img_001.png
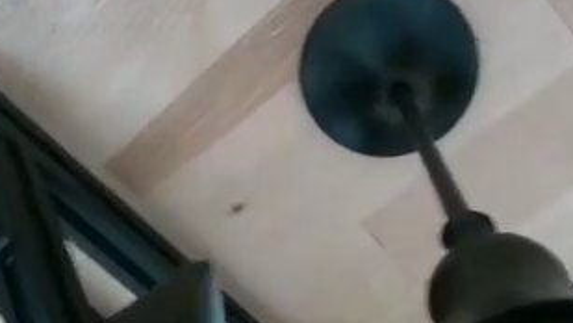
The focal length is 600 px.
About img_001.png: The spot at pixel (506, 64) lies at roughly 234mm from the camera.
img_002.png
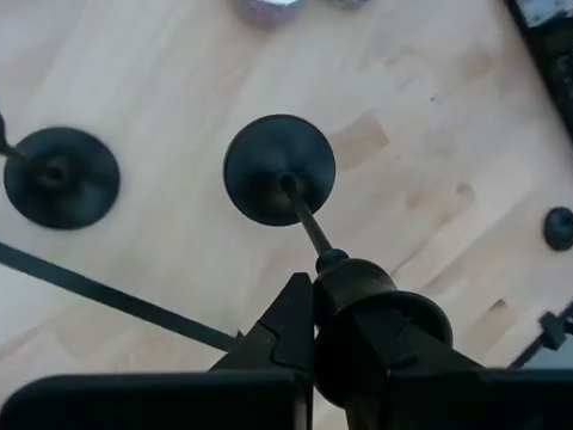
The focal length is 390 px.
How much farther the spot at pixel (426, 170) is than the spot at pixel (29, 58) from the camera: 148mm.
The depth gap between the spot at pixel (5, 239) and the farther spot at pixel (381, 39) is 265mm.
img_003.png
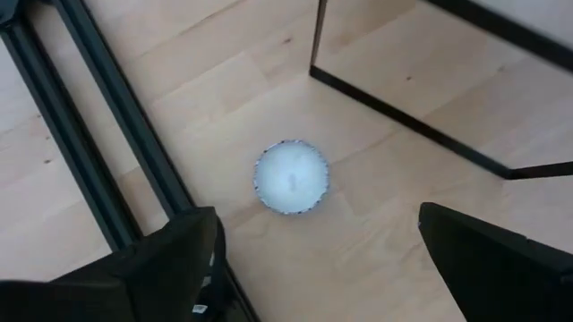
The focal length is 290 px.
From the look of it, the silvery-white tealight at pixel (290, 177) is 224mm from the camera.
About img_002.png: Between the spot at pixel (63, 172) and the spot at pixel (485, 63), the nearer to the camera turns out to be the spot at pixel (63, 172).
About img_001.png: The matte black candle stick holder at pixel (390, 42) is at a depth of 222mm.
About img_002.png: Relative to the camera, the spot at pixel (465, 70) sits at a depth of 548mm.
